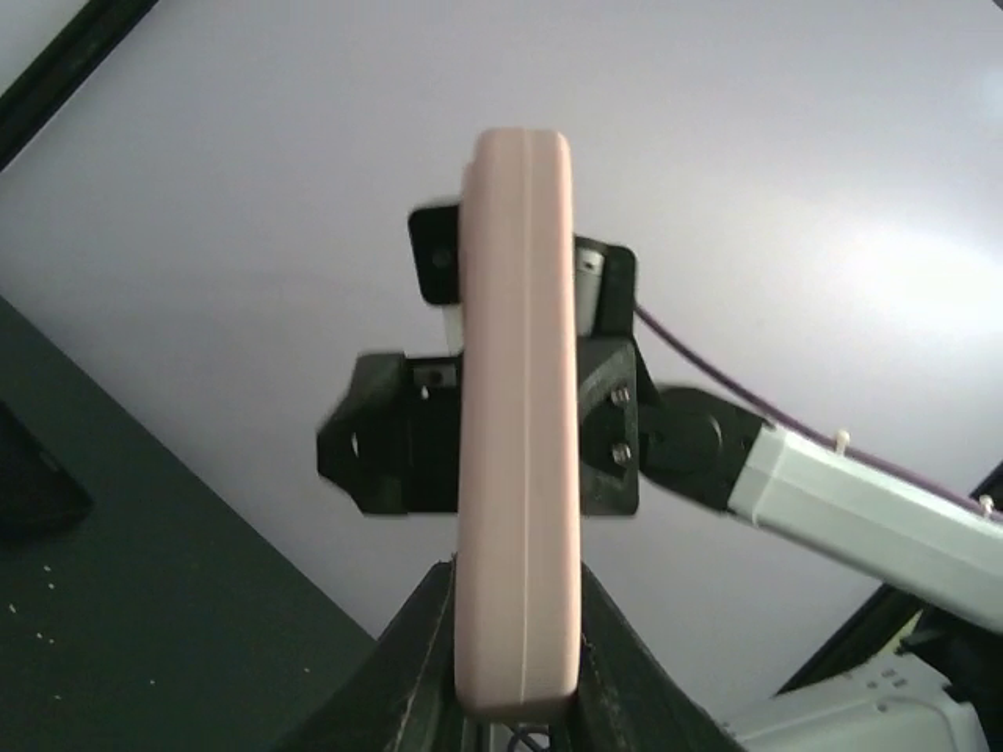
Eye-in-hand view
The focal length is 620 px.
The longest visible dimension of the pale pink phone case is 0.072 metres.
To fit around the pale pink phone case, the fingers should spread 0.013 metres.
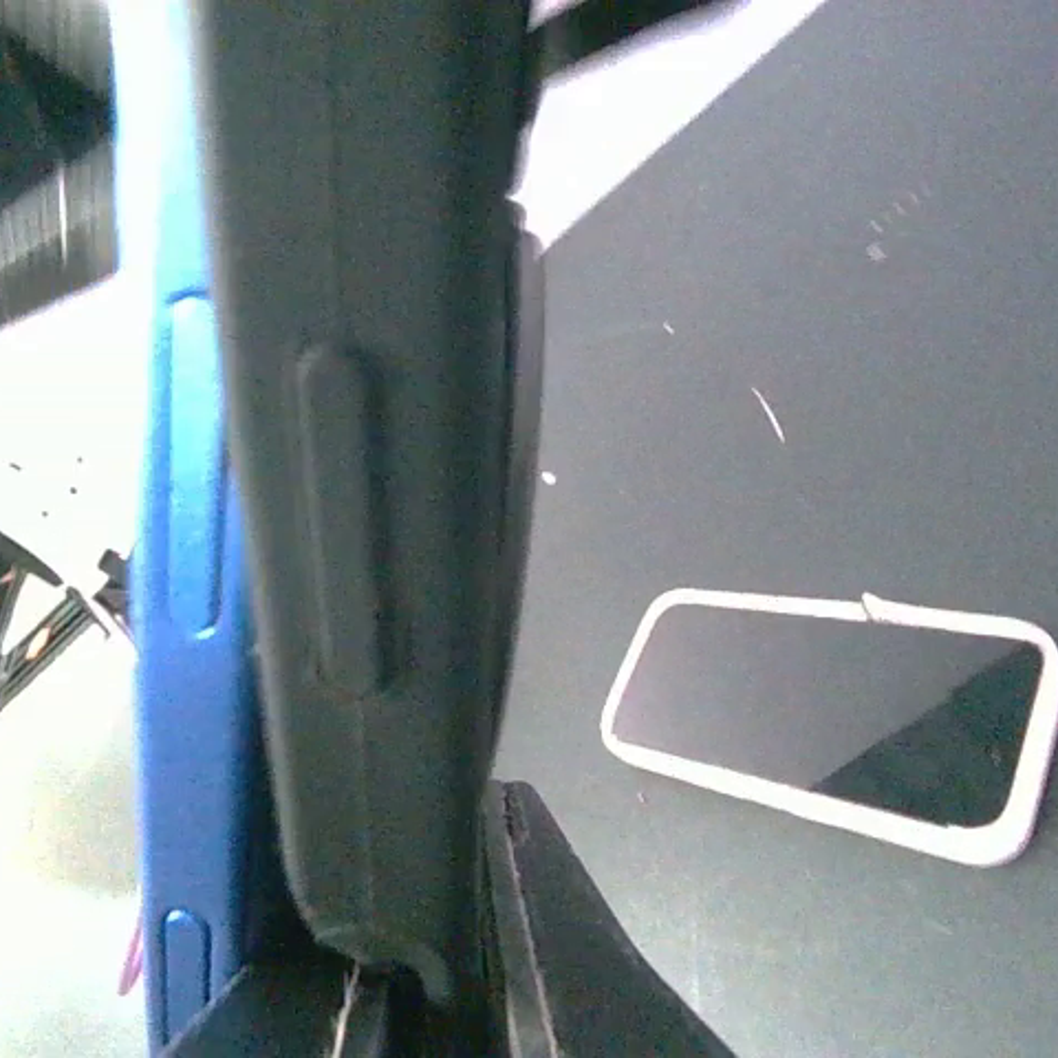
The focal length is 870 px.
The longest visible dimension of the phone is 0.153 metres.
